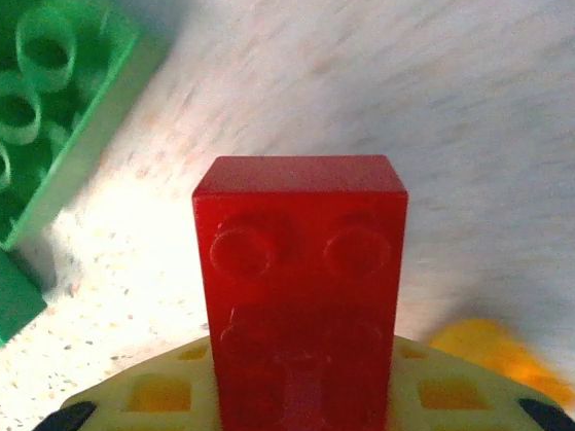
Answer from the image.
Report the point-to-point distance between the point at (32, 306) and the red lego @ (299, 296). Measure in cm. Reply in plain English.
I'd say 10.3 centimeters.

Looking at this photo, would you say the point at (520, 376) is nearer to the camera than the red lego @ (299, 296)? (Y/N)
N

I need to know: is the green lego @ (45, 111) over 16 centimeters from the camera? (Y/N)
N

Compared with the point at (318, 151), is the point at (379, 376) closer to the camera? (Y/N)
Y

